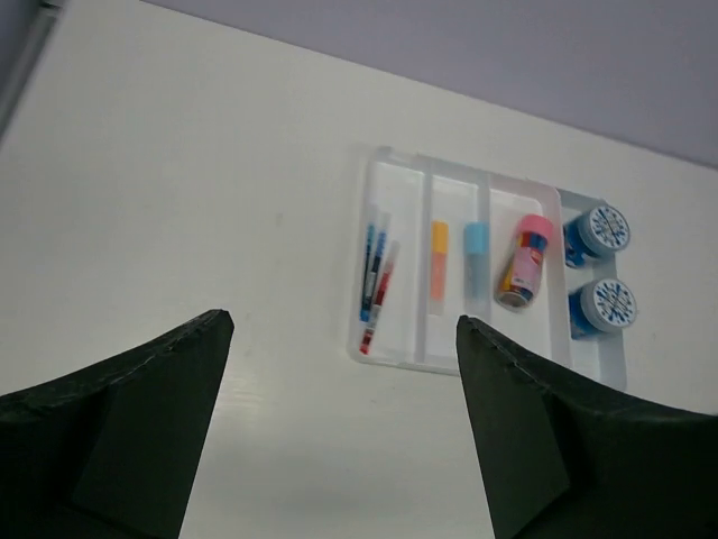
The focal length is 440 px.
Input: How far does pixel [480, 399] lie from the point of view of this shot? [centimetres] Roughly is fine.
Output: 12
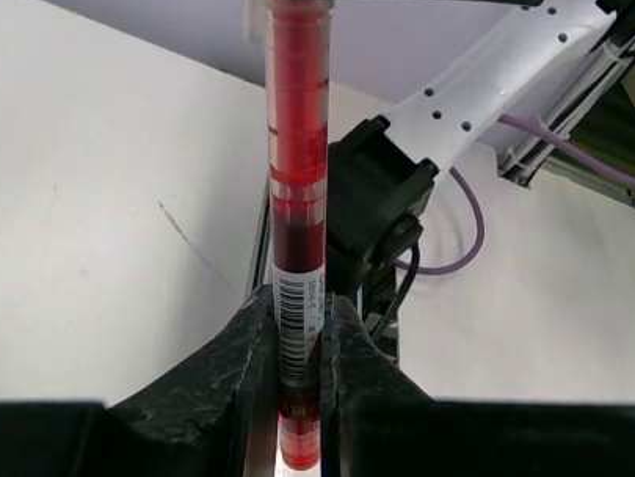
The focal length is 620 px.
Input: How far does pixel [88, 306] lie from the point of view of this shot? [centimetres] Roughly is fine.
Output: 43
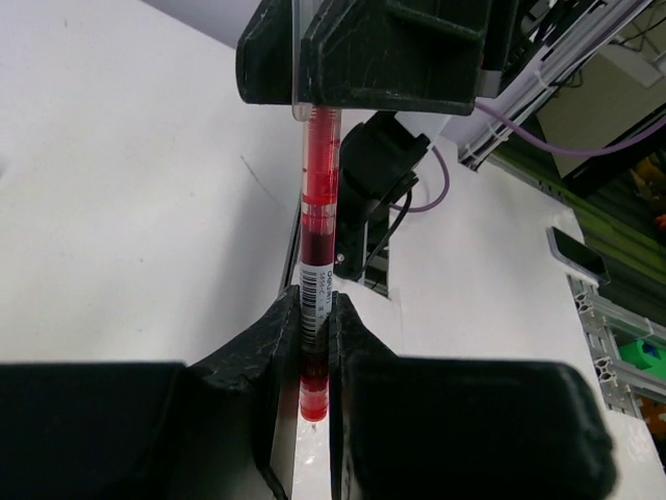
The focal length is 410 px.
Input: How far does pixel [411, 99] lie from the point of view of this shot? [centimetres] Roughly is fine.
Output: 12
